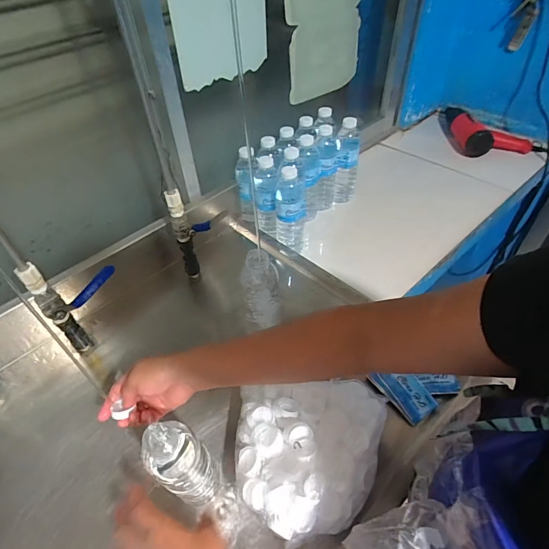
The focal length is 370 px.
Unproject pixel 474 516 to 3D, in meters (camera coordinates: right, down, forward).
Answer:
(0.126, 0.153, 0.228)

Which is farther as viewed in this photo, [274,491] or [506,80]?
[506,80]

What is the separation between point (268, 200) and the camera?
0.783m

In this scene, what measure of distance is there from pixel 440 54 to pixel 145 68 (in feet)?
2.998

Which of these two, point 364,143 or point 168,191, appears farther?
point 364,143

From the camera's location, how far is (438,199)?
0.993 meters

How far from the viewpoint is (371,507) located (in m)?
0.489

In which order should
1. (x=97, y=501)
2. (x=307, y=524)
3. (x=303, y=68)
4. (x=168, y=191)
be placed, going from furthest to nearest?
1. (x=303, y=68)
2. (x=168, y=191)
3. (x=97, y=501)
4. (x=307, y=524)

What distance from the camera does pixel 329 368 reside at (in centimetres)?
43.3

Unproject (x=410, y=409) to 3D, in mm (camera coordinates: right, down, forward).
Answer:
(201, 202, 542)

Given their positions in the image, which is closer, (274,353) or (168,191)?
(274,353)

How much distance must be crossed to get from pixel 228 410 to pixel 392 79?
103.7cm

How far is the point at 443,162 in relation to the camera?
1.118 m

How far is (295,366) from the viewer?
43.5 cm

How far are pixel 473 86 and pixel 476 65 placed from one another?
5.5 cm

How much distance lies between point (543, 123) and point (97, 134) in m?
1.249

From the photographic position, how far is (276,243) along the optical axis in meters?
0.810

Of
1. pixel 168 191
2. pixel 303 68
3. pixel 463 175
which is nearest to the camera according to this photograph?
pixel 168 191

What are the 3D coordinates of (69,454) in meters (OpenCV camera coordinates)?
(-0.308, 0.271, 0.529)

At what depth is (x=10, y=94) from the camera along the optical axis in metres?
0.682

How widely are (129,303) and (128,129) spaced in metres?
0.384

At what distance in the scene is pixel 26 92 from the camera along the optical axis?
69.7cm

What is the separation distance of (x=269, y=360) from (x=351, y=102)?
106.6 cm
